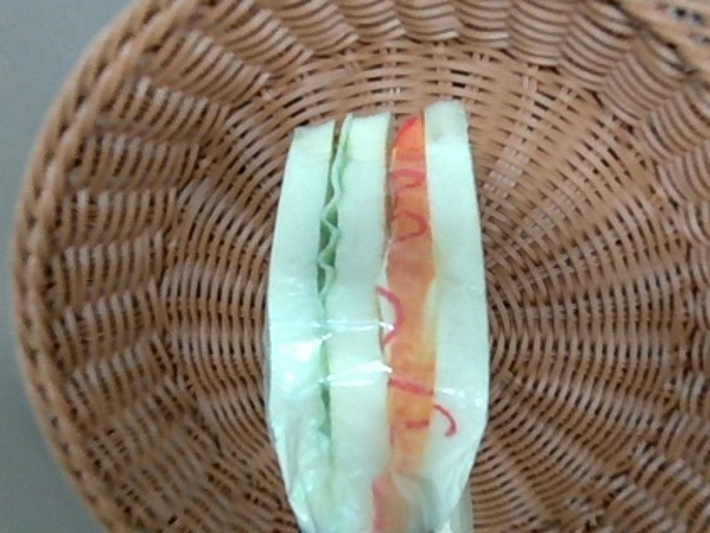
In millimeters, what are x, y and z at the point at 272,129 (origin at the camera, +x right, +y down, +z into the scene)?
(-31, -52, 259)

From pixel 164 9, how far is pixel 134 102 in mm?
34

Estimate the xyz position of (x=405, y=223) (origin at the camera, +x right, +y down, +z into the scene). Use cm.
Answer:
(1.2, -1.0, 15.6)

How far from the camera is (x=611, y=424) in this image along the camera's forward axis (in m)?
0.261

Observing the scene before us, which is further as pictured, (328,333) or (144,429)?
(144,429)

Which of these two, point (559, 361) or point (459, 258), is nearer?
point (459, 258)

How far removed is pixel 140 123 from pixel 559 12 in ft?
0.480

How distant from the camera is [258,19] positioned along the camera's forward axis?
22.5cm

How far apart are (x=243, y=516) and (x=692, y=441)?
0.194m

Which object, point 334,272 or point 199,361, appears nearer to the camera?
point 334,272

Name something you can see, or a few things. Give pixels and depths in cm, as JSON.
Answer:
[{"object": "whole round basket", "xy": [640, 269], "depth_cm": 24.6}]

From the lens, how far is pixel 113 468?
27.0 cm

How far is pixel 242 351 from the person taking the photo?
0.924ft

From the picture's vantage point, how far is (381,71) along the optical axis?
246 millimetres

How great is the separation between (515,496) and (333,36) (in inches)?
7.98

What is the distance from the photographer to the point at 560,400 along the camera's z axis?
26.3 cm

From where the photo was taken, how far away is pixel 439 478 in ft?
0.415

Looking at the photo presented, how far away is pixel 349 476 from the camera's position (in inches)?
5.03
